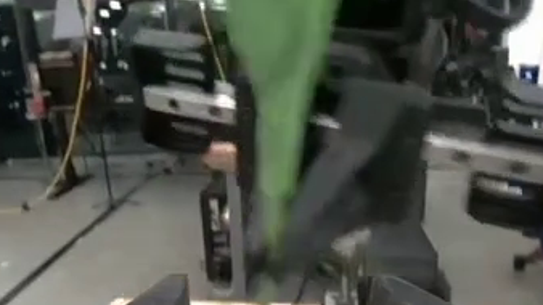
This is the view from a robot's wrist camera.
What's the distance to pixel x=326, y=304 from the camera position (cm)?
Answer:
Around 69.2 cm.
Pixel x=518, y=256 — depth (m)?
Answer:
Estimated at 2.638 m.
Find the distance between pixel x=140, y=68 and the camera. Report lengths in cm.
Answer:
Close to 23.3 cm.
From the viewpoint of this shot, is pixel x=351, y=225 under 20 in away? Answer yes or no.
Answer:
yes
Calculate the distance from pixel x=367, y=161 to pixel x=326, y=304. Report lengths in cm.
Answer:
They're about 55.8 cm apart.
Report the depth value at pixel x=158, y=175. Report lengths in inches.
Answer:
Roughly 188.2 in from the viewpoint.
